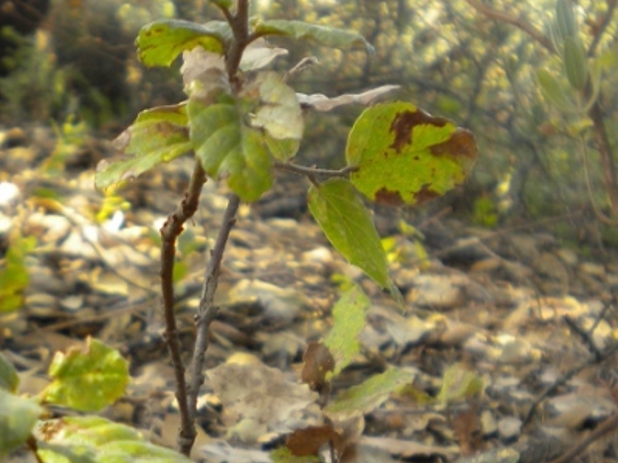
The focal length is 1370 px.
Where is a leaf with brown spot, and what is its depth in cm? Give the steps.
Pixel: (408, 154)
Edge pixels: (347, 150), (476, 157)
Apparent span = √((476 - 347)² + (157 - 150)²) = 129 px
True span ≈ 2.9 cm
Depth = focal length × true span / apparent span = 1370 × 2.9 / 129 = 30.8 cm
